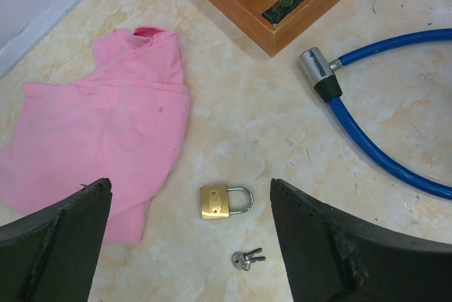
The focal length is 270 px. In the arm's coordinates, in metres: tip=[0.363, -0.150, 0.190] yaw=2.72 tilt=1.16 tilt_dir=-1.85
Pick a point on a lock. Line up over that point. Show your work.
Lock: pixel (216, 210)
Going straight down, the gripper lands at: (236, 206)
Error right in the picture ≈ -0.020 m
Error up in the picture ≈ -0.005 m
Picture right, in the arm's axes = (cos(yaw), sin(yaw)) = (cos(2.72), sin(2.72)) = (-0.912, 0.409)
Picture up, in the arm's axes = (-sin(yaw), cos(yaw)) = (-0.409, -0.912)
Move = error right × picture right + error up × picture up = -0.020 × (-0.912, 0.409) + (-0.005) × (-0.409, -0.912) = (0.020, -0.004) m
New position = tip + move = (0.363, -0.150) + (0.020, -0.004) = (0.383, -0.154) m
Length of the move = √(0.020² + (-0.004)²) = 0.02040 m
Already lined up (within 0.02 m)? 0.02040 ≥ 0.02, so no
